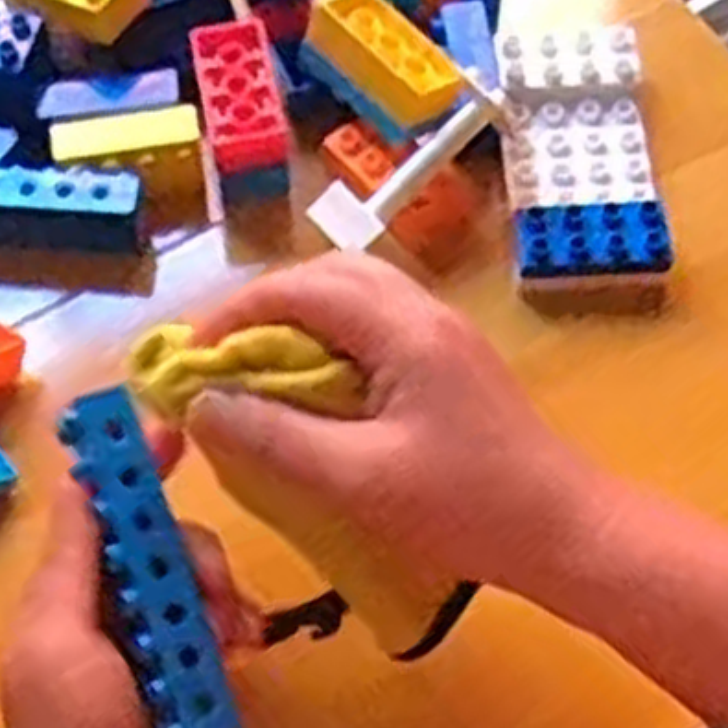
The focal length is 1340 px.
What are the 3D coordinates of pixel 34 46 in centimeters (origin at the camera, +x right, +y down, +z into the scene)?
(-14.6, -13.9, 61.0)

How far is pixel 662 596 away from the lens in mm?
411

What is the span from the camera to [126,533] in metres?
0.44

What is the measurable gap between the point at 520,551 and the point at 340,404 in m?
0.07

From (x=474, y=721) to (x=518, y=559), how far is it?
101mm

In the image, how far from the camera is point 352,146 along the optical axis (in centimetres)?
60.8

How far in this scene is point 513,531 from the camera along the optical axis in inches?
16.22

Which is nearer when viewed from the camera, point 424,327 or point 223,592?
point 424,327

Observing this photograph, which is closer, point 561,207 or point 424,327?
point 424,327

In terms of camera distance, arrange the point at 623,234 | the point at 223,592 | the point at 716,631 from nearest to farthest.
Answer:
1. the point at 716,631
2. the point at 223,592
3. the point at 623,234

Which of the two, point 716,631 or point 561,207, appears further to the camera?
point 561,207

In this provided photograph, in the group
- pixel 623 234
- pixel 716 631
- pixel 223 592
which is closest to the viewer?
pixel 716 631

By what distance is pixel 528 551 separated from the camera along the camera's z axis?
1.359ft

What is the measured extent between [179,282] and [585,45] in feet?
0.71

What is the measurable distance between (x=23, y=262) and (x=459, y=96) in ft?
0.69

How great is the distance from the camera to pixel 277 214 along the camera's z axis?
2.037ft

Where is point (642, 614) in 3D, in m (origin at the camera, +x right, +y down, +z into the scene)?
(0.086, 0.078, 0.415)

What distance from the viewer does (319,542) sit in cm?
43.9

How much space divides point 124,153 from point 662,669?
32.5 cm

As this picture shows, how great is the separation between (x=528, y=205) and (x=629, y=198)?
4.5 cm

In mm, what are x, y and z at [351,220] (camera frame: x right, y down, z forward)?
(-6, -59, 572)

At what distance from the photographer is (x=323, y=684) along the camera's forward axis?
475mm

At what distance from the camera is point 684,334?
1.954 feet
